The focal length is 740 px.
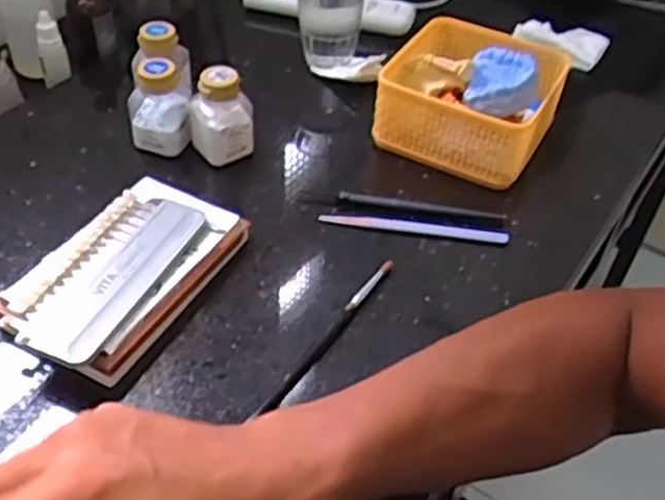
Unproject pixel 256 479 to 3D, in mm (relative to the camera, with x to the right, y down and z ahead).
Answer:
(-33, 99, 318)

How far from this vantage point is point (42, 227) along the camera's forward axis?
21.60 inches

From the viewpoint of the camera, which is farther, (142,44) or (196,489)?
(142,44)

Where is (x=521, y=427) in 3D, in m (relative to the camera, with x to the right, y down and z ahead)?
(0.100, 0.094, 0.393)

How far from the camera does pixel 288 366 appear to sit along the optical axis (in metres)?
0.47

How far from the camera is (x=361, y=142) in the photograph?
65.1cm

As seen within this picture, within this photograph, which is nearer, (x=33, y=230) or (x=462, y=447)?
(x=462, y=447)

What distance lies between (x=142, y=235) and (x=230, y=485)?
0.24 m

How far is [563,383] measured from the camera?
39.8cm

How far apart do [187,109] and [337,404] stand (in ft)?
1.05

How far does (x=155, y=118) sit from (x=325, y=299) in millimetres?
210

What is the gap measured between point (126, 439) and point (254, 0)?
590 mm

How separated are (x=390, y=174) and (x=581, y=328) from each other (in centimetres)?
25.3

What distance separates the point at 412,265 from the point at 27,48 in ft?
1.40

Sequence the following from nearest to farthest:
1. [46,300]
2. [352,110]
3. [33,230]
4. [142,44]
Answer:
[46,300], [33,230], [142,44], [352,110]

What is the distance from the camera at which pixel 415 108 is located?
59.0 cm

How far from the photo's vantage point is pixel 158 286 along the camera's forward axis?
0.48m

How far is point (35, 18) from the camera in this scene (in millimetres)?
672

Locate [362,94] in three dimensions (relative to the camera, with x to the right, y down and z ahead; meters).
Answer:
(0.028, -0.147, 0.699)

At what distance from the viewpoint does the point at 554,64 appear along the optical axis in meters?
0.65

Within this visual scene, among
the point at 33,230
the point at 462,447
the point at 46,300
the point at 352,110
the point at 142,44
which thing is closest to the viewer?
the point at 462,447

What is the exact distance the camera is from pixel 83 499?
0.28 meters

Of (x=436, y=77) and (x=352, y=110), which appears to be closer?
(x=436, y=77)
